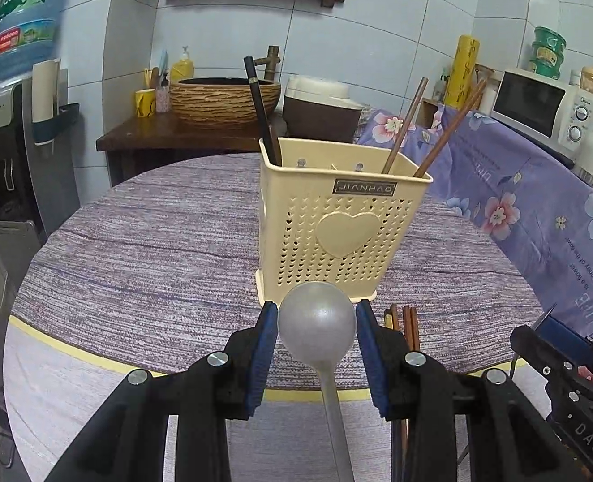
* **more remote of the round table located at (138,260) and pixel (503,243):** pixel (503,243)
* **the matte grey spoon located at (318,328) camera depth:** 11.5 cm
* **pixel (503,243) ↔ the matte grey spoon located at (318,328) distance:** 77.6 cm
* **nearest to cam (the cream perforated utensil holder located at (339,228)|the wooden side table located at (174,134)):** the cream perforated utensil holder
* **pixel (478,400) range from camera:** 5.6 cm
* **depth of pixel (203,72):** 95.7 cm
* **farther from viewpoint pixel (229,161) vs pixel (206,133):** pixel (206,133)
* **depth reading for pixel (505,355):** 23.3 cm
